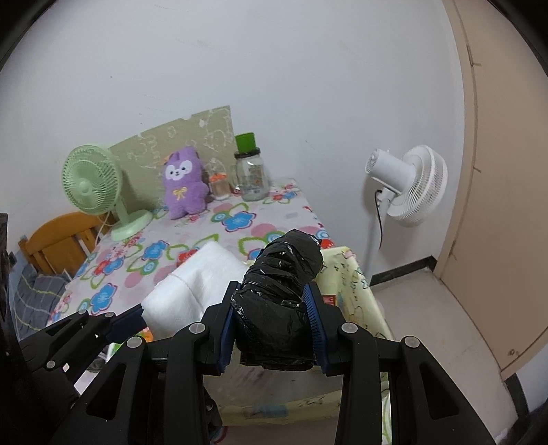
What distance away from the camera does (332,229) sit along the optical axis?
2.785 feet

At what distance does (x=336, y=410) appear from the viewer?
0.092 meters

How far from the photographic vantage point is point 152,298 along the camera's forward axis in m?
0.119

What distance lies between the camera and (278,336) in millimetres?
86

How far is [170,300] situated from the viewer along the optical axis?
115mm

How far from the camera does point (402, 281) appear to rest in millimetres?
1082

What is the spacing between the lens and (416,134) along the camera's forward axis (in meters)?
0.673

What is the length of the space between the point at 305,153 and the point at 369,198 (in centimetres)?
33.3

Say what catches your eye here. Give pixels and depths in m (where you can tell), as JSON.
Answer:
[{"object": "beige door", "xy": [508, 205]}, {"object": "black plastic-wrapped roll", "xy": [281, 291], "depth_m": 0.111}, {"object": "wooden chair", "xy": [57, 243]}, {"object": "basket", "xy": [357, 284], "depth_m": 0.178}, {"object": "white standing fan", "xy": [408, 184], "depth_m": 0.563}]

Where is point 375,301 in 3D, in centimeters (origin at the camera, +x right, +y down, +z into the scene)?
(8.3, 6.4, 15.2)

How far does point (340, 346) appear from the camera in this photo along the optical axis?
0.068 metres

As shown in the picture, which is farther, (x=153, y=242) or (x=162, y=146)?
(x=162, y=146)

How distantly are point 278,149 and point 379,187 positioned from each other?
43.7cm

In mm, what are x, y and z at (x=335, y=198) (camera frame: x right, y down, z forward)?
(233, -94, 782)

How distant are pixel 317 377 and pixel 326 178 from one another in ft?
2.184

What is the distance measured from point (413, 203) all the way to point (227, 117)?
24.45 inches

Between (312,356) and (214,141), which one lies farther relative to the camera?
(214,141)

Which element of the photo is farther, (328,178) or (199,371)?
(328,178)
